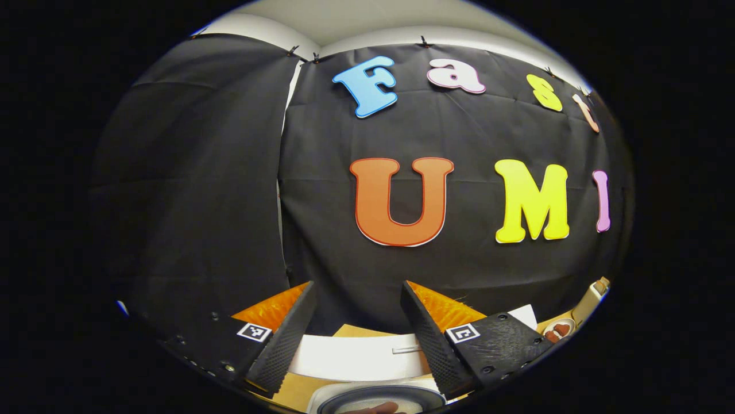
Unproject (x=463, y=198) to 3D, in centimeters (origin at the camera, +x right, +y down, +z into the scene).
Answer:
(29.0, -3.4, 49.2)

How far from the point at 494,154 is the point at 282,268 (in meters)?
0.860

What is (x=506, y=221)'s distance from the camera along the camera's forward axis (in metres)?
0.444

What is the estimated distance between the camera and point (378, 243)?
1.850 ft

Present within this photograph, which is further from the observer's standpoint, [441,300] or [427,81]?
[427,81]

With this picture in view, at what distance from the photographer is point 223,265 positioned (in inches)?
16.38

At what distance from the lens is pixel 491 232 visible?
462 mm

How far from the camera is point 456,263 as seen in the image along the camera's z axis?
49.2 centimetres

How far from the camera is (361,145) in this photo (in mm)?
588

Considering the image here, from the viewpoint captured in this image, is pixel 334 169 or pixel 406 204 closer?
pixel 406 204

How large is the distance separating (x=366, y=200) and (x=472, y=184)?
339 mm

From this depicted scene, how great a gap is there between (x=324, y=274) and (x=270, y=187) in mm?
405

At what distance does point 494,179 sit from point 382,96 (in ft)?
1.671

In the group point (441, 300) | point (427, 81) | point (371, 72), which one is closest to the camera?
point (441, 300)

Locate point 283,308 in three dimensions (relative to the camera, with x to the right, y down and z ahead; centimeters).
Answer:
(-5.3, 7.2, 9.2)

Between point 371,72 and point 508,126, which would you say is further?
point 371,72

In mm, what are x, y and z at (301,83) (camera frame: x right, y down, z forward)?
(-311, -683, 639)

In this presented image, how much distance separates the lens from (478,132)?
0.470m

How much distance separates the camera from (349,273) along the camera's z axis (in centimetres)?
58.9

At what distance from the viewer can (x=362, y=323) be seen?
0.579 meters

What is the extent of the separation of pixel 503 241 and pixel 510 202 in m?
0.139

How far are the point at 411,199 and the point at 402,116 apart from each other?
32.8 centimetres

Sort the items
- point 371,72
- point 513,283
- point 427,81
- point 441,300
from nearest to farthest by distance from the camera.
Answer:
1. point 441,300
2. point 513,283
3. point 427,81
4. point 371,72
